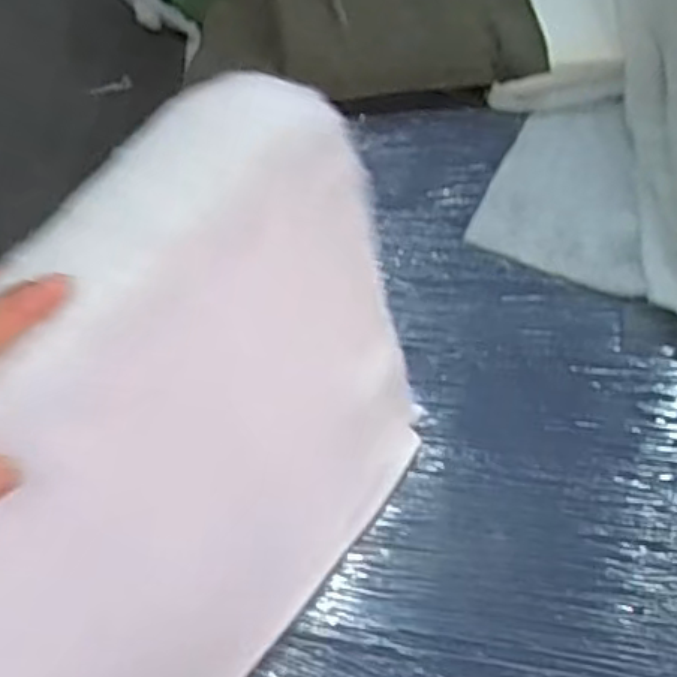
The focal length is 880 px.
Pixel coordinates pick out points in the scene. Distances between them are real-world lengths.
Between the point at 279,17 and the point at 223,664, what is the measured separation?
639mm

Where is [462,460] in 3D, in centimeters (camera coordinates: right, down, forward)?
(11.3, 11.1, 79.3)

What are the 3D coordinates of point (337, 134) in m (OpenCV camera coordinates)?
(0.000, -0.119, 0.514)

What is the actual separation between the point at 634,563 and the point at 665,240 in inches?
12.56

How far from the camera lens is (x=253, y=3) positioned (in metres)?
0.996

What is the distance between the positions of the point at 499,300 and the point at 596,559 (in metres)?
0.262

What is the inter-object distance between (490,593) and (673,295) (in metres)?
0.328

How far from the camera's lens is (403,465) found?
2.521 ft

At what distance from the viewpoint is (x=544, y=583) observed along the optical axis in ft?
2.420

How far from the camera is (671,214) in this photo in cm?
85.2

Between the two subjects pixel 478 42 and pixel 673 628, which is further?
pixel 478 42

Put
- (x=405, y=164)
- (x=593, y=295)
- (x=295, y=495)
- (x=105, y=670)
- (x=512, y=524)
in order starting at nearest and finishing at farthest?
(x=105, y=670)
(x=295, y=495)
(x=512, y=524)
(x=593, y=295)
(x=405, y=164)

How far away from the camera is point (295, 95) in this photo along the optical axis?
1.611 feet

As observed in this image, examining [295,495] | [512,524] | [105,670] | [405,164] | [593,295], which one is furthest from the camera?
[405,164]

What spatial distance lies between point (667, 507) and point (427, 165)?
427 mm

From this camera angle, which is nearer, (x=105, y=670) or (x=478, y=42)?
(x=105, y=670)

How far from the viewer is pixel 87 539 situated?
51.4 cm

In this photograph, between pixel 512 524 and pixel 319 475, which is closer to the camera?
pixel 319 475

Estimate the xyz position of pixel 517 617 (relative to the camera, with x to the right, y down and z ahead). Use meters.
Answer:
(0.150, 0.233, 0.726)

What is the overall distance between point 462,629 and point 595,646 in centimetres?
11.1

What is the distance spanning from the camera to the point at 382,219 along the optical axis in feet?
3.006

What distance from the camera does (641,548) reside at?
2.448ft

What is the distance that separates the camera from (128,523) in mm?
540
